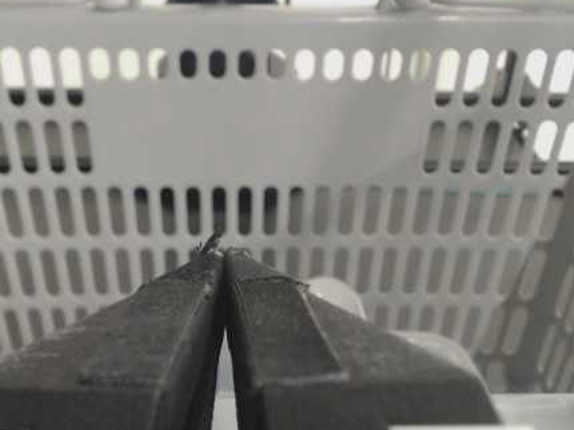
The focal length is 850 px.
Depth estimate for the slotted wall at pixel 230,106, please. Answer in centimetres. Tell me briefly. From the viewpoint of this photo, the slotted wall at pixel 230,106 is 48.1 cm away.
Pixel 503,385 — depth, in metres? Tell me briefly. From the viewpoint of this photo, pixel 503,385 is 0.572 m away.
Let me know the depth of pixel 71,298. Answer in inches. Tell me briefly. Pixel 71,298 lies at roughly 21.4 in from the camera.
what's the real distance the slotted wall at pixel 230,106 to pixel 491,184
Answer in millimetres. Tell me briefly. Straight-line distance, the slotted wall at pixel 230,106 to pixel 491,184: 170 mm.
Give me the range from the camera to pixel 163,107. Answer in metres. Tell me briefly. Relative to the camera, pixel 163,107 sits at a depth of 0.478 m.
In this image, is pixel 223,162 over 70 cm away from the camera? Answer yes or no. No
